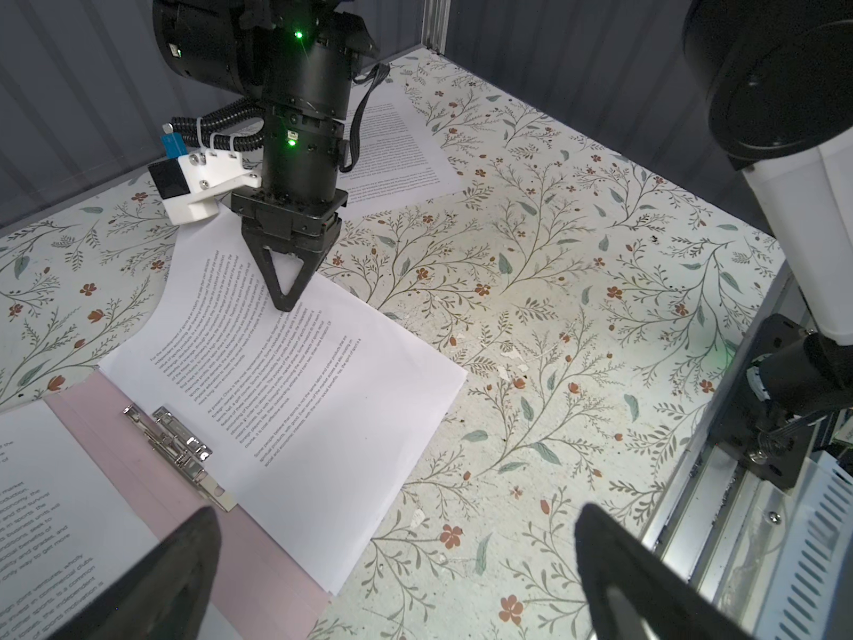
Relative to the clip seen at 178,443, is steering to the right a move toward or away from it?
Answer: Away from
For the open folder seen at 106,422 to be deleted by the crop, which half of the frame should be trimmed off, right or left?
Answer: Left
